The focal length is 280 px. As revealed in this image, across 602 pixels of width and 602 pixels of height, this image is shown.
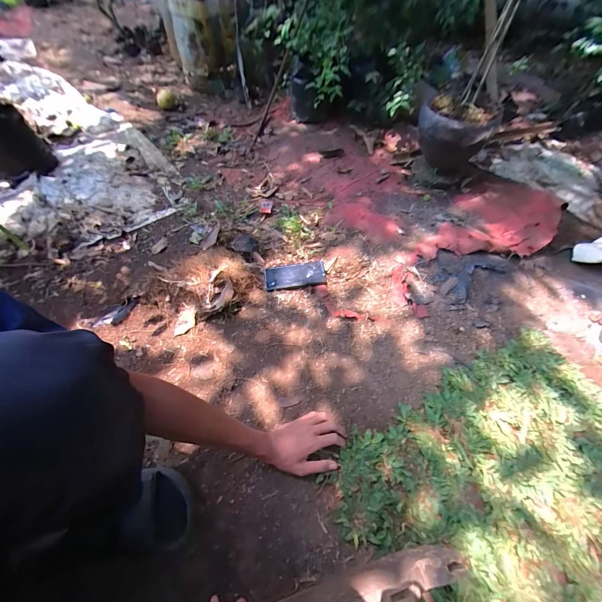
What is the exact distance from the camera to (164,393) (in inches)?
15.09

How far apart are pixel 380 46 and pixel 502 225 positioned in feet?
2.812

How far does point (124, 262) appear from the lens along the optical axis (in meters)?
0.838

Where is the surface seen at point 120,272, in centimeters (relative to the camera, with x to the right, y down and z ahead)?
(-51.9, -8.3, 81.8)

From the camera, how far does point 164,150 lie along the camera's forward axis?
47.71 inches

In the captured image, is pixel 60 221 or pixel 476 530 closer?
pixel 476 530

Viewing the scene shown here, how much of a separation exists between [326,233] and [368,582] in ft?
2.637

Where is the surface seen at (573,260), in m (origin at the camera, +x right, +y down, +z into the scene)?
(0.814, -0.120, 0.848)

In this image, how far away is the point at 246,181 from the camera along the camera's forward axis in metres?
1.093

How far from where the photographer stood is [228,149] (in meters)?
1.203

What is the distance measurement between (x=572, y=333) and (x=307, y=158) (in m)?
1.022

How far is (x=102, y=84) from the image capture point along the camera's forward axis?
149.7 centimetres

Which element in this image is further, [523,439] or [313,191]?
[313,191]

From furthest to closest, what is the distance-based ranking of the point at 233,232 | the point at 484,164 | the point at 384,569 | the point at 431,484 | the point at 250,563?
1. the point at 484,164
2. the point at 233,232
3. the point at 431,484
4. the point at 250,563
5. the point at 384,569

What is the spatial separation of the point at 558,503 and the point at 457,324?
1.242ft

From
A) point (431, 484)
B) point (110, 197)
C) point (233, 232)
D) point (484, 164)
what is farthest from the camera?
point (484, 164)

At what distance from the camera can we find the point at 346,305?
2.521 ft

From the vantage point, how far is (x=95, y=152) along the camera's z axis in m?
1.132

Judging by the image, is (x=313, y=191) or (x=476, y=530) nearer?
(x=476, y=530)

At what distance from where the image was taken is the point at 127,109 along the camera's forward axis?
1353mm

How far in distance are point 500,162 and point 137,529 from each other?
1512 mm

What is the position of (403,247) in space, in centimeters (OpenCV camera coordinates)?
(31.4, -16.6, 87.3)

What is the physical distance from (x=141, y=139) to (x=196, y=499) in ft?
4.468
